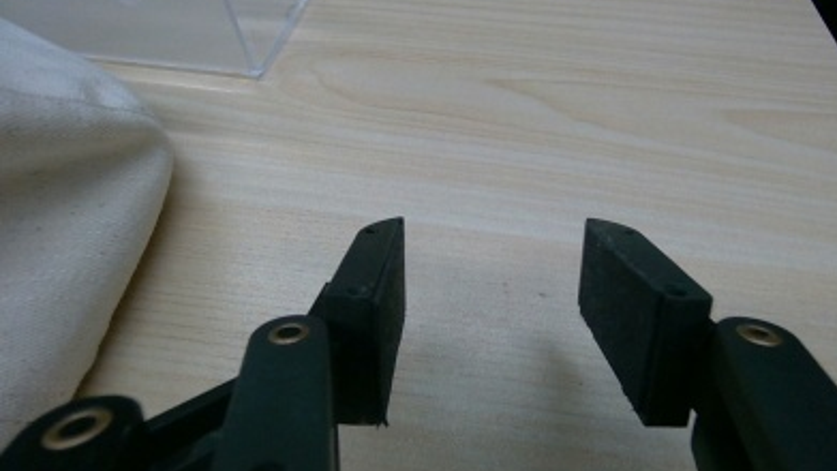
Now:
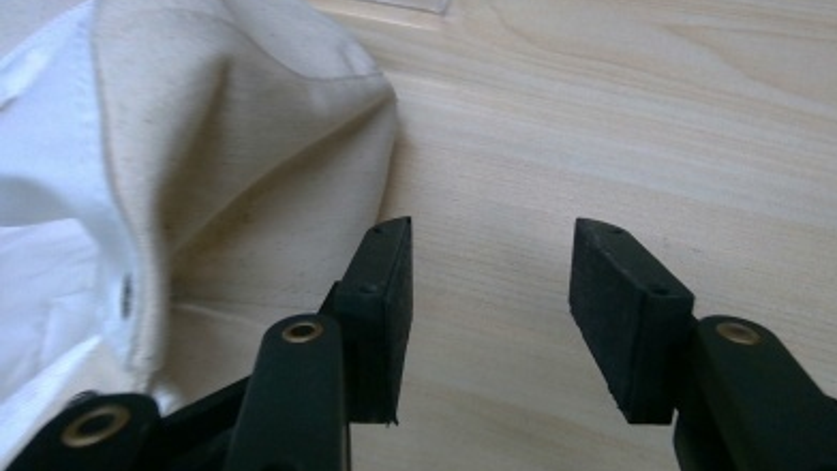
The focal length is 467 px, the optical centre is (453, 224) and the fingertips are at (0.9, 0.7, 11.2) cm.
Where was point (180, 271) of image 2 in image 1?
out of view
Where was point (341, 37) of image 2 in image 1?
[98, 76]
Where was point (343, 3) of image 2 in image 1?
[148, 73]
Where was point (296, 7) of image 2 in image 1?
[49, 50]
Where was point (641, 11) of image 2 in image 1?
[465, 70]
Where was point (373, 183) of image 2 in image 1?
[121, 239]
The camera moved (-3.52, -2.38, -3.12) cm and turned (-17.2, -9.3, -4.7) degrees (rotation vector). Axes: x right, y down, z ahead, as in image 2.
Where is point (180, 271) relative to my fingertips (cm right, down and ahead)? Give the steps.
In image 1: out of view, so can't triangulate
Depth ≈ 11.4 cm
Right of the camera = (x - centre x) × depth / focal length = (180 - 453) × 11.4 / 467 = -6.7 cm
Down from the camera = (y - centre y) × depth / focal length = (271 - 224) × 11.4 / 467 = 1.1 cm
From the fingertips = (right, down, depth) - fingertips = (-6.7, 1.1, 11.4) - (0.9, 0.7, 11.2) = (-7.6, 0.4, 0.2) cm
Would the fingertips close on that exact spot? no
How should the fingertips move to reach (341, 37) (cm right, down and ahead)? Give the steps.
In image 1: (98, 76)
Lens distortion: small
Without the rotation = (98, 76) rotated by (17.2, 9.3, 4.7) degrees = (181, -102)
Shift in x = 181 - 341 = -160 px
Pixels from centre = 181 - 453 = -272 px
Depth = (focal length × move right - pixels from centre × move ahead) / shift = (467 × (-3.52) - (-272) × (-3.12)) / (-160) = (-1643.84 - 848.64) / (-160) = -2492.48 / (-160) = 15.6 cm
Right of the camera = (x - centre x) × depth / focal length = (341 - 453) × 15.6 / 467 = -3.7 cm
Down from the camera = (y - centre y) × depth / focal length = (37 - 224) × 15.6 / 467 = -6.2 cm
From the fingertips = (right, down, depth) - fingertips = (-3.7, -6.2, 15.6) - (0.9, 0.7, 11.2) = (-4.6, -6.9, 4.4) cm
Would the fingertips close on that exact spot? no
